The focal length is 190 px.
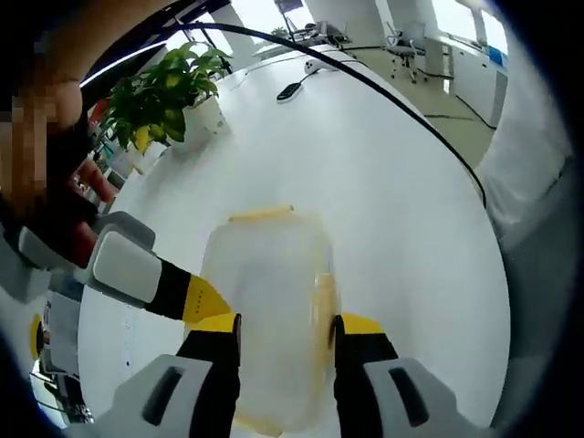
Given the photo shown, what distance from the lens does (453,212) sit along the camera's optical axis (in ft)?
0.55

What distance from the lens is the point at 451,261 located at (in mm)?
146

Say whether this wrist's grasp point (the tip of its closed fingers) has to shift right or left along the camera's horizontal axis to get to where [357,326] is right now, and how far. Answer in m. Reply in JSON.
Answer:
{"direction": "right", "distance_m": 0.039}

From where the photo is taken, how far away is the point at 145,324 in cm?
23.4

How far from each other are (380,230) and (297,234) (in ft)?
0.31

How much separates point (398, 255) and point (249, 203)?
0.21 meters

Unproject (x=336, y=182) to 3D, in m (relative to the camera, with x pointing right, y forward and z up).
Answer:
(0.063, 0.247, 0.057)

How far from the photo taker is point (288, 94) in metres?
0.43

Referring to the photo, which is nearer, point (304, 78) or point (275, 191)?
point (275, 191)

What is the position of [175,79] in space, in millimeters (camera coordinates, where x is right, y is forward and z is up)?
(-255, 285, 330)

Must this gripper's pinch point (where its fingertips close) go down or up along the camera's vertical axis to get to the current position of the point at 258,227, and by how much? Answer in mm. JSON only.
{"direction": "up", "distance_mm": 48}

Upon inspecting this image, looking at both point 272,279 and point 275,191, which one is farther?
point 275,191

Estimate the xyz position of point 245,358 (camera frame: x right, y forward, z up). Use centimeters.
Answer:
(-4.5, 16.7, -14.0)

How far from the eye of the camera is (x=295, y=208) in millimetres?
248

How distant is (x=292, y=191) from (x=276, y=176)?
0.147 feet

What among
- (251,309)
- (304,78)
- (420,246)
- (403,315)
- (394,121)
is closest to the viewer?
(403,315)

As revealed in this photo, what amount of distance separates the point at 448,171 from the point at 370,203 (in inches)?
5.40

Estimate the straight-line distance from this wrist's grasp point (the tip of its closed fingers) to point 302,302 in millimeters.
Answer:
69

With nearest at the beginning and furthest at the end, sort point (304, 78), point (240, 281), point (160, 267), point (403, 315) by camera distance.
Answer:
point (160, 267) < point (403, 315) < point (240, 281) < point (304, 78)

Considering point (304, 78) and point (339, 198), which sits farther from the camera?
point (304, 78)

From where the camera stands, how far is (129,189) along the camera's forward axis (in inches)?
24.12

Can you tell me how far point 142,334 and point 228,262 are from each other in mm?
229

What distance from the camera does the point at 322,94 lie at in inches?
15.83

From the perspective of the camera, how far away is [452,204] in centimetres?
17.2

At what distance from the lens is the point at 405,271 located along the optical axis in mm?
163

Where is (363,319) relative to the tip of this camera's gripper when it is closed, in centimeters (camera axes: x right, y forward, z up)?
(4.4, -3.1, -0.2)

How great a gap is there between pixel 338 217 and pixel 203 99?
1.418ft
